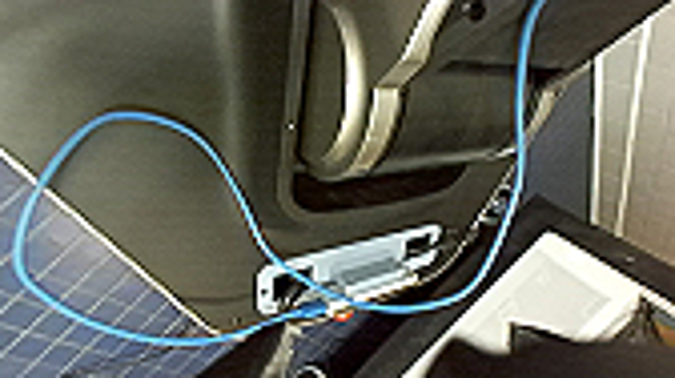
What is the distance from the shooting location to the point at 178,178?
244 mm

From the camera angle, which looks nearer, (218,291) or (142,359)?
(218,291)

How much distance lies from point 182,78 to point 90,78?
4.9cm

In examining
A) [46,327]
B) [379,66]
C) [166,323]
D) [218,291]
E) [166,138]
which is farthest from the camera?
[166,323]

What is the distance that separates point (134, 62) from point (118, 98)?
2.3 centimetres

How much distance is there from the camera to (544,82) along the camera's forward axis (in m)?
0.263

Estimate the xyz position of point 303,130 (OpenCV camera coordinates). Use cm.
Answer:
(-2.0, -4.6, 24.2)

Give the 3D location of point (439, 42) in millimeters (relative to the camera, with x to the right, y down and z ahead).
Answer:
(51, -75, 172)

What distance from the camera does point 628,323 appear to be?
84.9cm

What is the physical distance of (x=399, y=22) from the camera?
0.172 metres

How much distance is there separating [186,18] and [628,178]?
5.614ft

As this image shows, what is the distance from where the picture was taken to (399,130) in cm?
20.8

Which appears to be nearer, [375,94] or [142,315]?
[375,94]

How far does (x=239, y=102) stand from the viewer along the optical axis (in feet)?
0.796

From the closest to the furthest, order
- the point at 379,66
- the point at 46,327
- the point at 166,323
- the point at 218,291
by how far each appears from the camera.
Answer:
the point at 379,66
the point at 218,291
the point at 46,327
the point at 166,323

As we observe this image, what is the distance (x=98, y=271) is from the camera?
1.921 ft

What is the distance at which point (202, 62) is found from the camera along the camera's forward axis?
22.5cm

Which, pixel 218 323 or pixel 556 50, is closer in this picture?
pixel 556 50

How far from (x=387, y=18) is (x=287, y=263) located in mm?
218

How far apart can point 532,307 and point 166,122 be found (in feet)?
2.893

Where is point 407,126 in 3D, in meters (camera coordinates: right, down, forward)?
(0.044, -0.042, 0.210)

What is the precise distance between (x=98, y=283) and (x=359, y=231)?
0.492 m

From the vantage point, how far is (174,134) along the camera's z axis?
0.232 meters
